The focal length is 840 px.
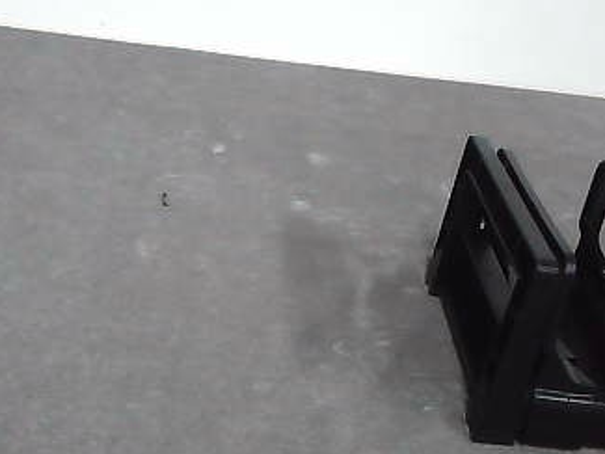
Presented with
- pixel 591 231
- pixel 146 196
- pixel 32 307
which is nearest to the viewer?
pixel 32 307

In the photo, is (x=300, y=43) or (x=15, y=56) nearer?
(x=15, y=56)

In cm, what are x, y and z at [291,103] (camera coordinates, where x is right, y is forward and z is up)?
(-0.9, 64.1, 9.2)

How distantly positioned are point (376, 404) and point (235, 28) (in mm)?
463

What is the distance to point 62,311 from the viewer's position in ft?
1.17

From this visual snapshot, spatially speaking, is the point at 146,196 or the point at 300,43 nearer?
the point at 146,196

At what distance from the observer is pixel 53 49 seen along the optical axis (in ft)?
2.21

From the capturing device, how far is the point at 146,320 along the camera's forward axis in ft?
1.18

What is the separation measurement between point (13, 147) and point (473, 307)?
0.946ft

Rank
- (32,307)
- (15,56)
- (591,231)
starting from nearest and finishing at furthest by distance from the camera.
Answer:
(32,307) → (591,231) → (15,56)

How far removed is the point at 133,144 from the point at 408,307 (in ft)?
0.72

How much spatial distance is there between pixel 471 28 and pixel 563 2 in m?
0.07

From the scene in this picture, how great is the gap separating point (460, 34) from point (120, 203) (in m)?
0.39

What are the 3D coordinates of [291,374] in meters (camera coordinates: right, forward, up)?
(-0.004, 0.342, -0.060)

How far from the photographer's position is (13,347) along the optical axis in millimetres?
329

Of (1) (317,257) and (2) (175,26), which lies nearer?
(1) (317,257)

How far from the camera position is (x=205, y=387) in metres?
0.33

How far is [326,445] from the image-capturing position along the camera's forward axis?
307 millimetres

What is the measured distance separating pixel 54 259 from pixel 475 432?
0.676 ft

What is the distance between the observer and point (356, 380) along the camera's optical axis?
1.136 feet

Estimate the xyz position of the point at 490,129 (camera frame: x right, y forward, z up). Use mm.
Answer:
(140, 655, 72)

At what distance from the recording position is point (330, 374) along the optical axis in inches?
13.62

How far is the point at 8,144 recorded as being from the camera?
1.644 ft
